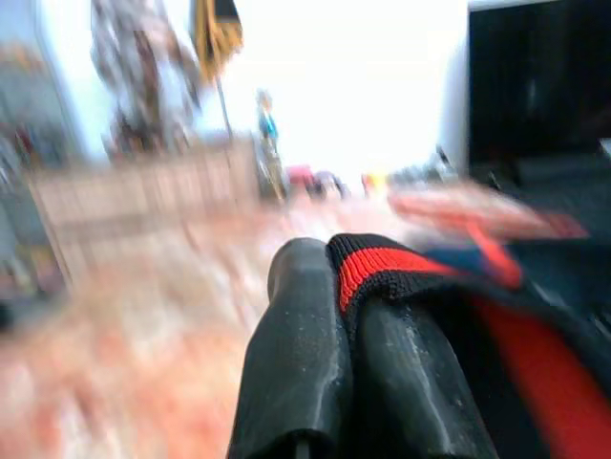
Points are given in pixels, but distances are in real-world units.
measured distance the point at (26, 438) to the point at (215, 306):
23.4 cm
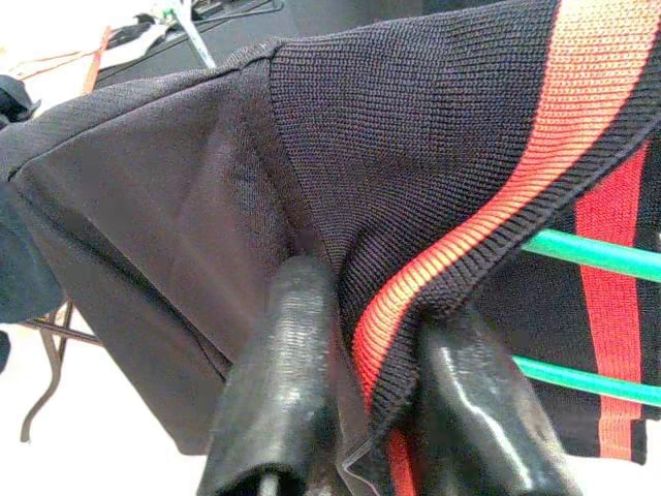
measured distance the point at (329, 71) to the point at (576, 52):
4.3 cm
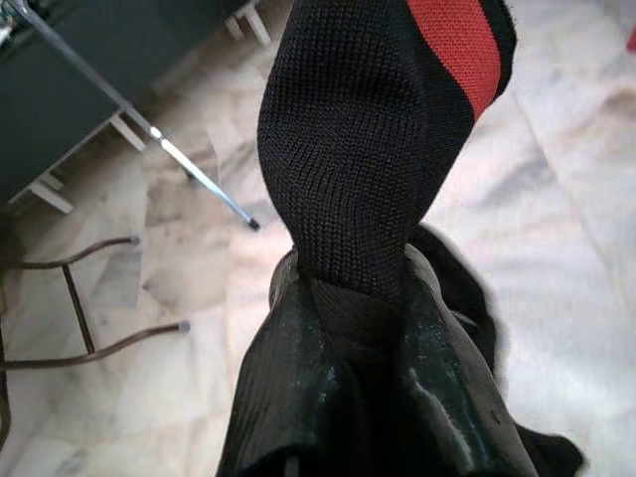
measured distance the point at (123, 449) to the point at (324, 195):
107.9 cm
